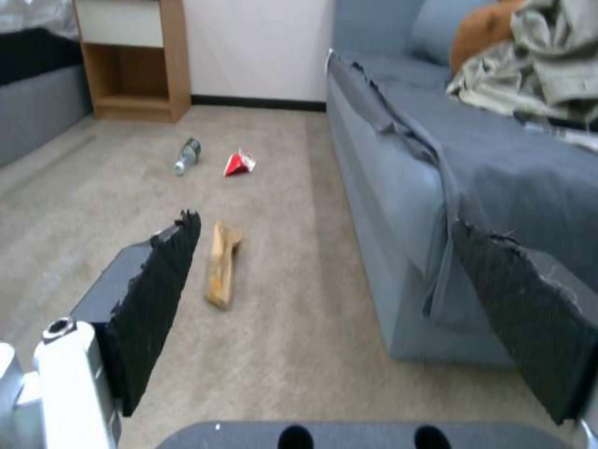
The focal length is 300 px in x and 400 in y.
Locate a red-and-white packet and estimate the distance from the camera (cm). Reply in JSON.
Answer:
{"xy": [238, 163], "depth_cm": 115.6}

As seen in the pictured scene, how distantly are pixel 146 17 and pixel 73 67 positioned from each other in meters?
0.426

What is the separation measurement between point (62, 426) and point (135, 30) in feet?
5.433

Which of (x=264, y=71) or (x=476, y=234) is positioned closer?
(x=476, y=234)

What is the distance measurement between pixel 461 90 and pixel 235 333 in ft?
2.274

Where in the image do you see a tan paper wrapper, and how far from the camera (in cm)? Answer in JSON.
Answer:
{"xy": [222, 272], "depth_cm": 65.2}

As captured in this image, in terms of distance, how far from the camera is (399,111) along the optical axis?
585 millimetres

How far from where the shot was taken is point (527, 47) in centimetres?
69.4

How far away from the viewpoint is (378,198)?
0.588 metres

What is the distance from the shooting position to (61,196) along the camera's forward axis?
953 millimetres

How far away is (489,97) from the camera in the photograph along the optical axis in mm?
702

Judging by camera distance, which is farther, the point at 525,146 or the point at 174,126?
the point at 174,126

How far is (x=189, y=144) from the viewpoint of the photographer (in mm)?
1168

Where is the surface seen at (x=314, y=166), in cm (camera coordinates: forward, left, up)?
(124.2, -5.9, 18.1)

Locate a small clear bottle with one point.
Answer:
(187, 154)

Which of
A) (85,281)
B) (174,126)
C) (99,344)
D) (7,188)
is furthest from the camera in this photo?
(174,126)

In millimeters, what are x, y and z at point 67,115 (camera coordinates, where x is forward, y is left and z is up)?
(1395, 1074, 383)

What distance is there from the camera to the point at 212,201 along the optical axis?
38.95 inches

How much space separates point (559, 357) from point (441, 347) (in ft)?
1.760

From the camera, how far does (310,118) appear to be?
175.8 centimetres
